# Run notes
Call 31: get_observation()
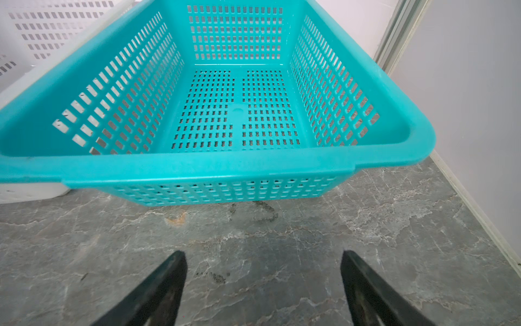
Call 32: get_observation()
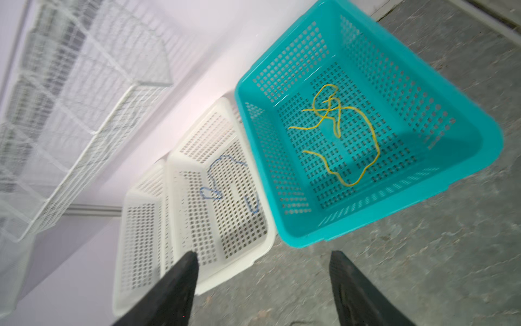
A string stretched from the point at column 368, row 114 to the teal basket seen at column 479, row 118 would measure 0.16 m.
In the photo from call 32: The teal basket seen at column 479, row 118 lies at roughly 0.18 m from the camera.
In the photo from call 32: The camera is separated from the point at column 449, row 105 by 0.20 m.
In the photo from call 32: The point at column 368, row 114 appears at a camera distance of 0.34 m.
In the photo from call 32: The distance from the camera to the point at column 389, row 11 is 0.37 m.
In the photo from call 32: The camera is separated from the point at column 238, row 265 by 0.30 m.
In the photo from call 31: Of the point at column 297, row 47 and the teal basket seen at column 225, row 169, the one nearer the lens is the teal basket seen at column 225, row 169.
